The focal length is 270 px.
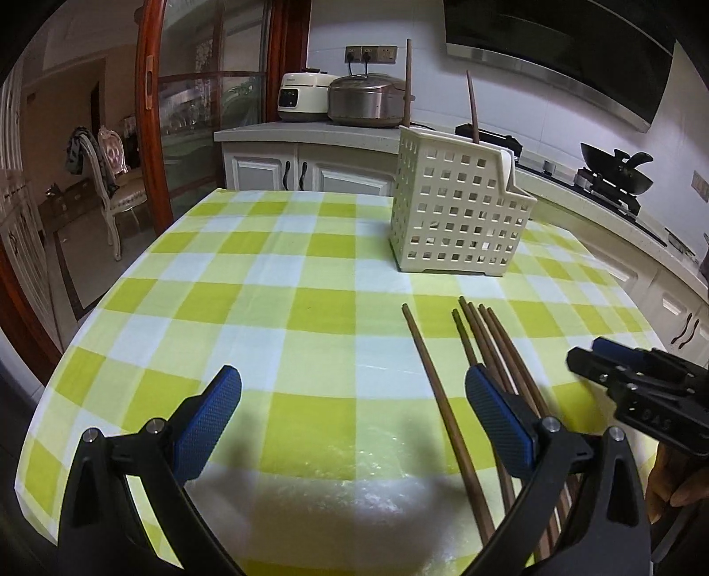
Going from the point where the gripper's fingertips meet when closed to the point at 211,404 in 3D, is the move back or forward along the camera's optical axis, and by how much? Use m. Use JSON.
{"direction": "back", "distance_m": 0.046}

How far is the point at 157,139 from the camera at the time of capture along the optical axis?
0.697 metres

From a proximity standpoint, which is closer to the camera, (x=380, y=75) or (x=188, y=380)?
(x=188, y=380)

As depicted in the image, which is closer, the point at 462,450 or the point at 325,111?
the point at 462,450

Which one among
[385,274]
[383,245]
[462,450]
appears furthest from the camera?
[383,245]

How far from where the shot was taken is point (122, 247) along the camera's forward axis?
1.635 metres

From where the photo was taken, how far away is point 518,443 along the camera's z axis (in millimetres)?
64

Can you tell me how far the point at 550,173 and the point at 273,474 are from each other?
0.806 m

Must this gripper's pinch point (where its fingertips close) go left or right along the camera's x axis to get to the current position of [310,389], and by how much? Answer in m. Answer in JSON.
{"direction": "left", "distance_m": 0.029}

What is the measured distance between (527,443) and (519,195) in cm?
25.5

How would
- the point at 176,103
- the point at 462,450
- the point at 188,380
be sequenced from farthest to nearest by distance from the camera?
the point at 176,103 > the point at 188,380 > the point at 462,450

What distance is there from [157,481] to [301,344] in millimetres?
168

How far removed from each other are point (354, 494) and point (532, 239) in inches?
19.29

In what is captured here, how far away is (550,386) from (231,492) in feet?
0.834

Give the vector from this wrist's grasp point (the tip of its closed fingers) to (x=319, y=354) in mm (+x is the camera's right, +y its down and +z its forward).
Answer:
(-26, 13, 73)

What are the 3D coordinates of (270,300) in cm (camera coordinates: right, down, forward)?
(-7.7, 0.8, 24.7)

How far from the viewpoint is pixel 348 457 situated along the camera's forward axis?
14.3 centimetres

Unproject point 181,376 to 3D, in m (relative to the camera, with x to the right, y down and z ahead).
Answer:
(-0.132, 0.065, 0.172)

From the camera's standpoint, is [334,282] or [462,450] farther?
[334,282]

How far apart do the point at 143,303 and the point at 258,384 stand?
170 millimetres

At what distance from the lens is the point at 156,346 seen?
18.8 centimetres

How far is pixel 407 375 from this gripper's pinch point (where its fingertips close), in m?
0.079

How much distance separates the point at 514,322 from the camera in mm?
246

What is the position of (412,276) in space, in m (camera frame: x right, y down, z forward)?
(0.064, -0.016, 0.293)

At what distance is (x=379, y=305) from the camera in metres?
0.252

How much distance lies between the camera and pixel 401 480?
132 millimetres

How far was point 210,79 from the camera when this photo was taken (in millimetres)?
794
